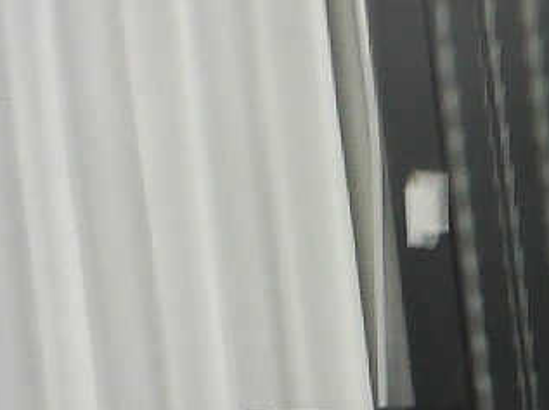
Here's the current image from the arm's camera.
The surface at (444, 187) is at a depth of 30.4 cm.
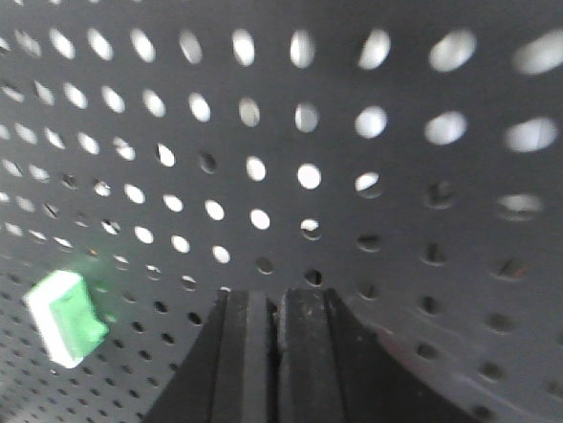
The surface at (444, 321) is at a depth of 13.4 cm.
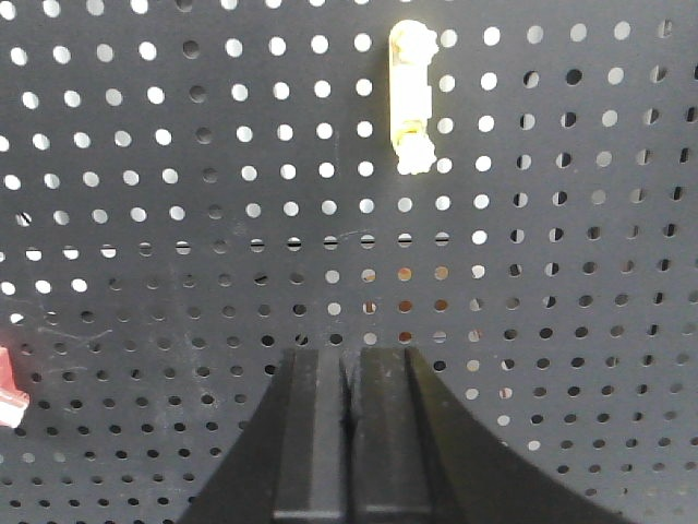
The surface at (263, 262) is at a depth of 23.7 cm.
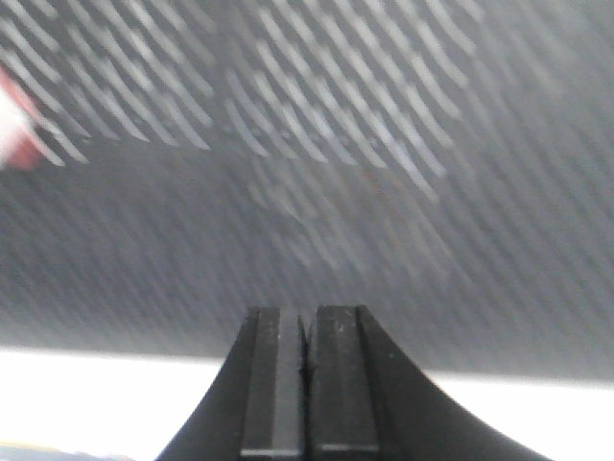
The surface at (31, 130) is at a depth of 26.0 cm.
